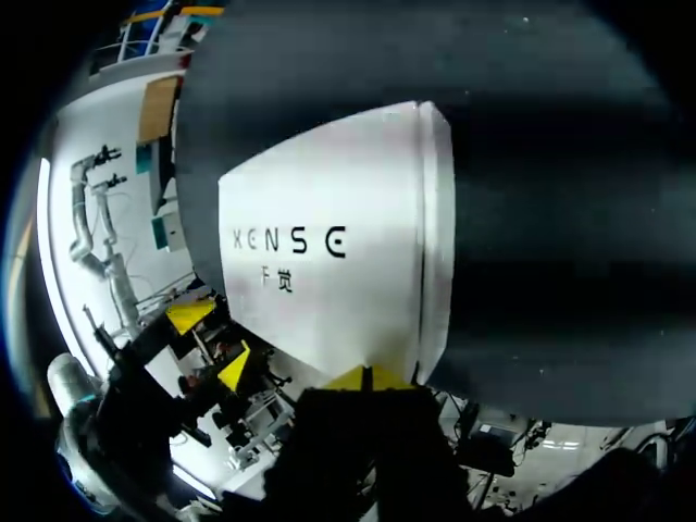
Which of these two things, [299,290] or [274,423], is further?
[274,423]

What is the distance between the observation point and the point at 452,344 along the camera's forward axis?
0.147 metres

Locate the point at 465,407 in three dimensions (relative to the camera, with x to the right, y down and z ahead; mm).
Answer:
(499, 628, 904)

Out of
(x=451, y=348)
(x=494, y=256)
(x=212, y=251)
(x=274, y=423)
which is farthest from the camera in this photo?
(x=274, y=423)

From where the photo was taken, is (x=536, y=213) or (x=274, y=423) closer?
(x=536, y=213)

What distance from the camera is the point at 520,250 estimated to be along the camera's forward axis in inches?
3.99

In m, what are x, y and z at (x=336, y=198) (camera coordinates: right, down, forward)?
(-0.012, -0.036, 0.098)

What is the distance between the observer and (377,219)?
0.296ft

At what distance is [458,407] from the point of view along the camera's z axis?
0.913 meters

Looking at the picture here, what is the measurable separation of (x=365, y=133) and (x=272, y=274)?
9.9 centimetres

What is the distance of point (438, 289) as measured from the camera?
9.8cm

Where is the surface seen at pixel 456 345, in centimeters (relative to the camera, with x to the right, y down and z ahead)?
(6.5, 4.7, 14.6)

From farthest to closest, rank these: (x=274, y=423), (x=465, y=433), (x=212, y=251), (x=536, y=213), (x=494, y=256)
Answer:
(x=274, y=423) > (x=465, y=433) > (x=212, y=251) > (x=494, y=256) > (x=536, y=213)

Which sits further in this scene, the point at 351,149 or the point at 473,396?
the point at 473,396

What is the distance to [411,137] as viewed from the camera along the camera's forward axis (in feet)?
0.254

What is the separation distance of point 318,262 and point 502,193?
0.338 feet

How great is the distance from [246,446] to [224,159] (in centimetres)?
360.7

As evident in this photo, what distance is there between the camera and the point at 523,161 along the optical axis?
83mm

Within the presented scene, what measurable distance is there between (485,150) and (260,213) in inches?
5.47

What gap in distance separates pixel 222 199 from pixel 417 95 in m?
0.175

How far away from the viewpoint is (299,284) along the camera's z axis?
123 mm

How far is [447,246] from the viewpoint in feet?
0.331

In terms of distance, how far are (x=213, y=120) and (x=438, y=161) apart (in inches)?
14.42
